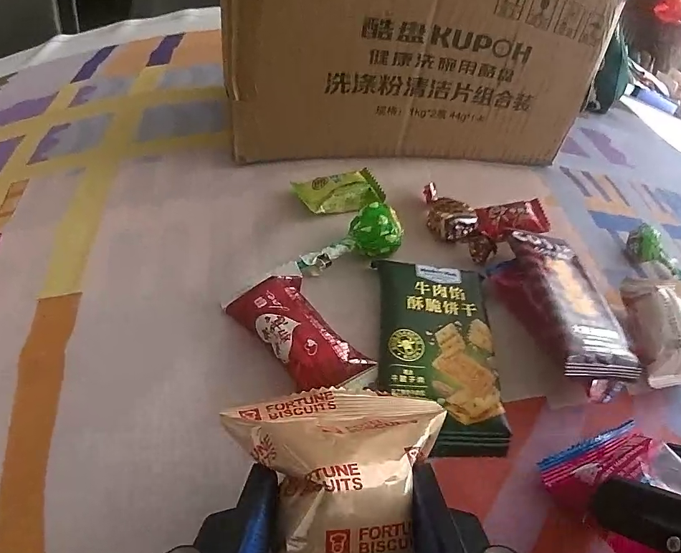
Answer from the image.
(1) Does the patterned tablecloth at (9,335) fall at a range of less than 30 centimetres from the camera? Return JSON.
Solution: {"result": true}
